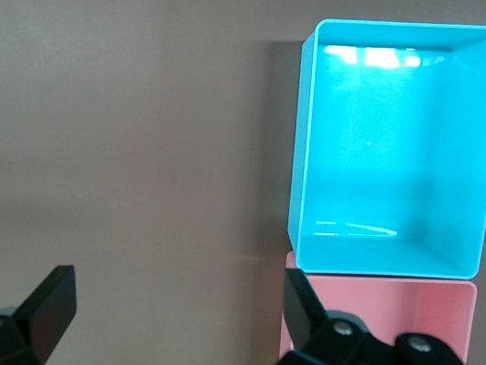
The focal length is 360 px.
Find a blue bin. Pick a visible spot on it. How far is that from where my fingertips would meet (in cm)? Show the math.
Where the fingertips would meet: at (183, 276), depth ≈ 16.4 cm
Blue bin: at (398, 116), depth ≈ 53.3 cm
Ahead = object depth − fingertip depth = 53.3 − 16.4 = 36.9 cm
Right of the fingertips ≈ 29.9 cm
Down from the fingertips ≈ -10.4 cm
Distance = √(ahead² + right² + down²) = √(36.9² + 29.9² + (-10.4)²) = 48.6 cm
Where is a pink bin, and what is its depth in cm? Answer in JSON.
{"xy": [393, 306], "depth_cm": 57.5}
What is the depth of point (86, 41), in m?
0.524
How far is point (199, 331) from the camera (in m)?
0.587
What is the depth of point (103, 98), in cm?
53.5
